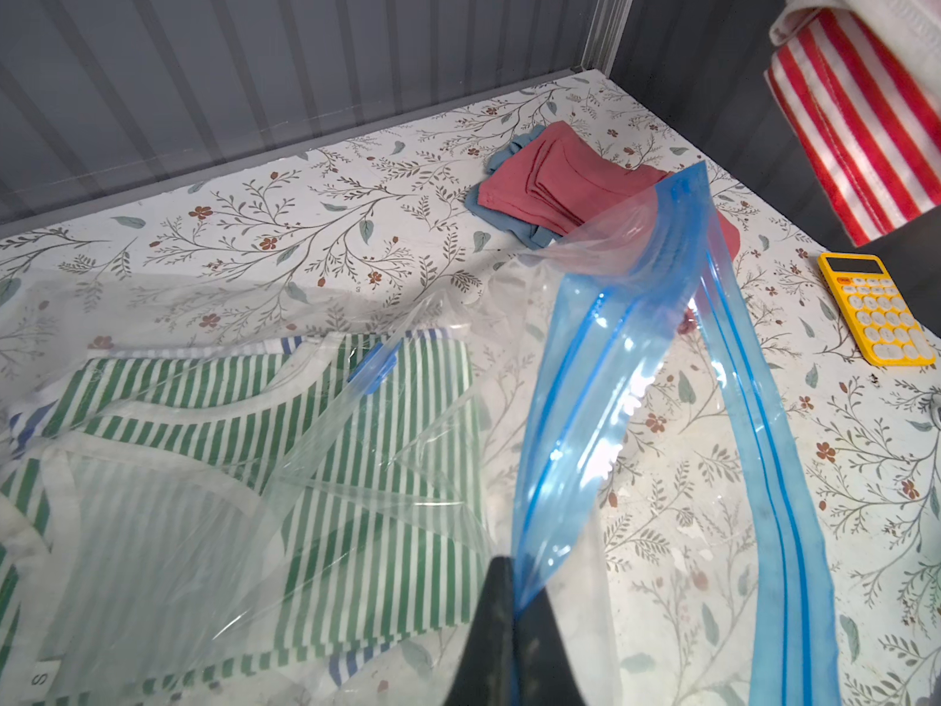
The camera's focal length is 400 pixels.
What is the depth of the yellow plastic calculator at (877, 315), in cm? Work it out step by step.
True size ≈ 14.0 cm
Opposite edges: (843, 254), (905, 365)
Size in the image = √((905 − 843)² + (365 − 254)²) = 127 px
Distance from the camera = focal length × true size / size in the image = 400 × 14.0 / 127 = 44.1 cm
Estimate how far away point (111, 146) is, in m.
0.382
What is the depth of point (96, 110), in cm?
35.9
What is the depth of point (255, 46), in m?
0.396
